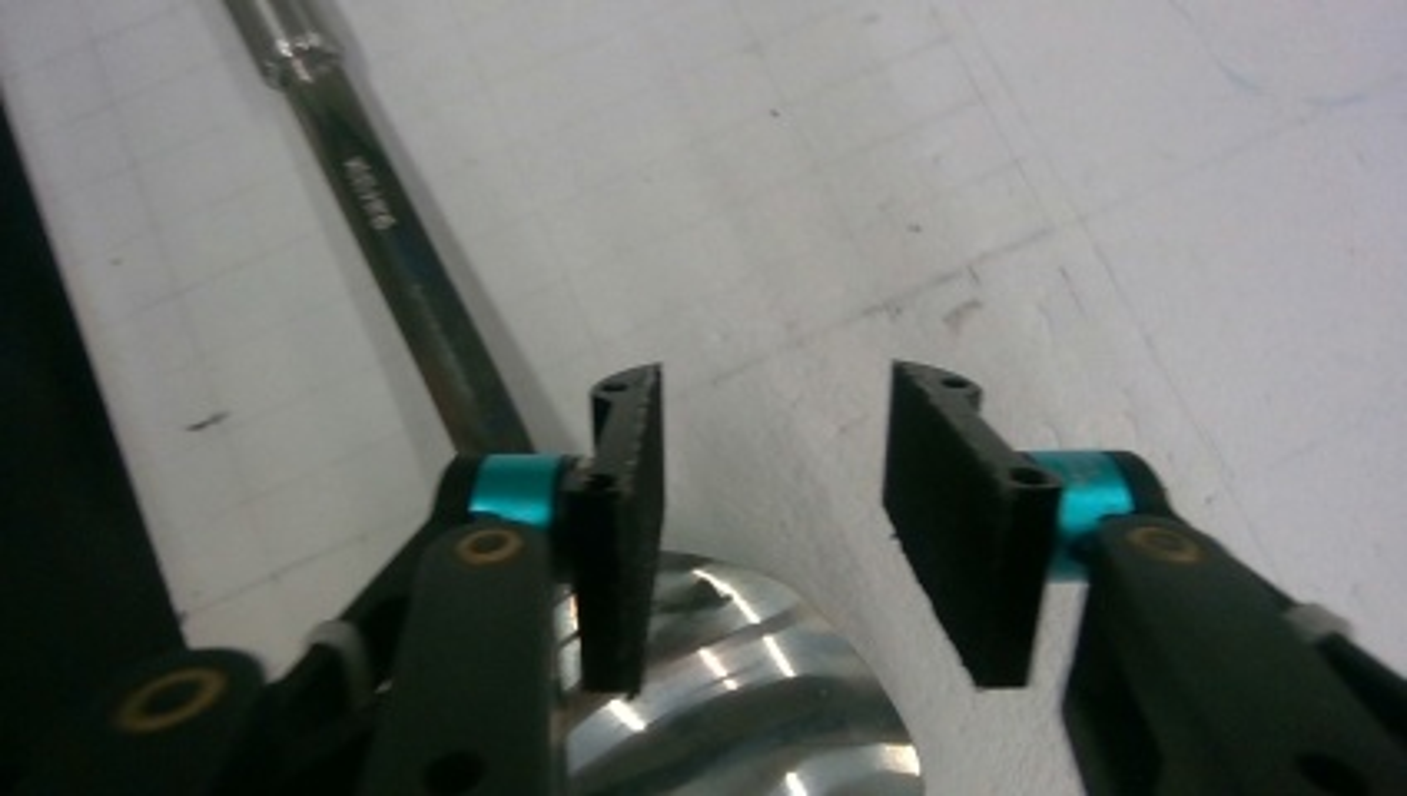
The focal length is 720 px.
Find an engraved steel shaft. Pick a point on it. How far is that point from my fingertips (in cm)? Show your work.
Where the fingertips would meet: at (759, 439), depth: about 11.2 cm
Engraved steel shaft: at (287, 34), depth: about 18.5 cm
Ahead = object depth - fingertip depth = 18.5 - 11.2 = 7.3 cm
Right of the fingertips: about -11.7 cm
Down from the fingertips: about -10.0 cm
Total distance = sqrt(ahead^2 + right^2 + down^2) = sqrt(7.3^2 + (-11.7)^2 + (-10.0)^2) = 17.0 cm
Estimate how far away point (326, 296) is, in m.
0.185
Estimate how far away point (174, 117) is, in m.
0.193
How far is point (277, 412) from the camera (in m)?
0.181
